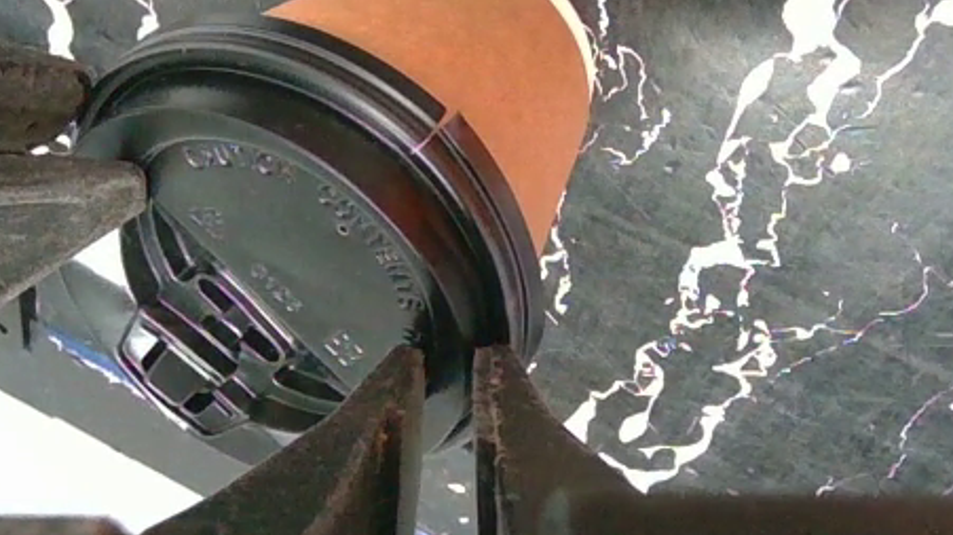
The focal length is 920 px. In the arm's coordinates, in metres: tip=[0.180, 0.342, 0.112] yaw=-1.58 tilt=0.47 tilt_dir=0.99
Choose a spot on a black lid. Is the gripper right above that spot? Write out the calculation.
Black lid: pixel (324, 244)
Spot straight below the gripper: (560, 188)
Error right in the image ≈ -0.020 m
Error up in the image ≈ 0.019 m (measured in the arm's xy plane; from this camera angle, the point appears below the landing spot)
Image right, in the arm's axes = (cos(yaw), sin(yaw)) = (cos(-1.58), sin(-1.58)) = (-0.009, -1.000)
Image up, in the arm's axes = (-sin(yaw), cos(yaw)) = (1.000, -0.009)
Move = error right * image right + error up * image up = -0.020 * (-0.009, -1.000) + 0.019 * (1.000, -0.009) = (0.019, 0.020) m
Goal = tip + move = (0.180, 0.342) + (0.019, 0.020) = (0.199, 0.362) m
Distance to move = sqrt(0.019^2 + 0.020^2) = 0.028 m
Lined up (within 0.02 m)? 0.028 >= 0.02, so no
